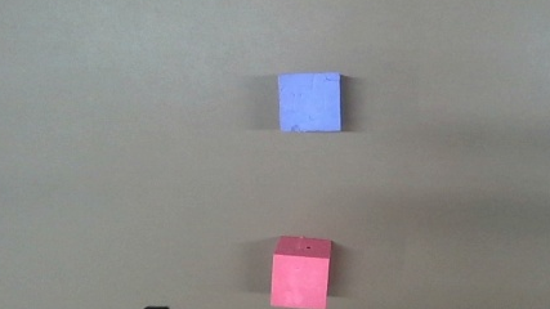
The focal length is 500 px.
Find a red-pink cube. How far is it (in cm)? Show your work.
Position in the image: (300, 273)
Opposite edges: (298, 307), (303, 237)
Size in the image = √((303 - 298)² + (307 - 237)²) = 70 px
Real size ≈ 7.9 cm
Distance from the camera = focal length × real size / size in the image = 500 × 7.9 / 70 = 56.4 cm
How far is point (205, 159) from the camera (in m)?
0.572
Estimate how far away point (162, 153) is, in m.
0.570
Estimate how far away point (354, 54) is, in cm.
55.7
